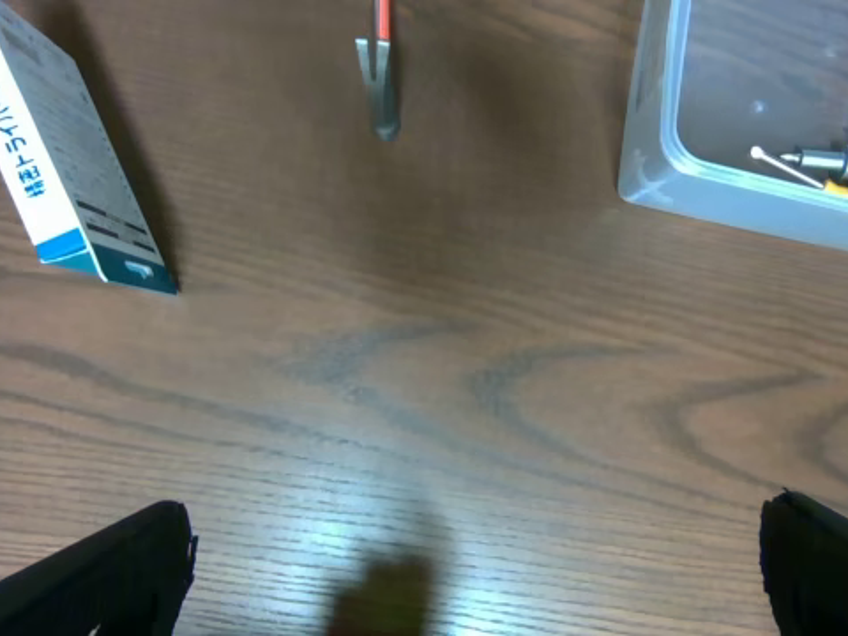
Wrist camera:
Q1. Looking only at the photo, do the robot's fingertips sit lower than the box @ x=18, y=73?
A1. yes

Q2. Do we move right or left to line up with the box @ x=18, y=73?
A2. left

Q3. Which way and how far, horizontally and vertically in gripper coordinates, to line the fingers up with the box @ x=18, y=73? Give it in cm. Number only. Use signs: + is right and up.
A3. -20.7, 5.9

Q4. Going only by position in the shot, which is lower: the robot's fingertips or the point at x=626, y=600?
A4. the point at x=626, y=600

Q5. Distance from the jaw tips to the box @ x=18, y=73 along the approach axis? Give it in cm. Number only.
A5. 20.6

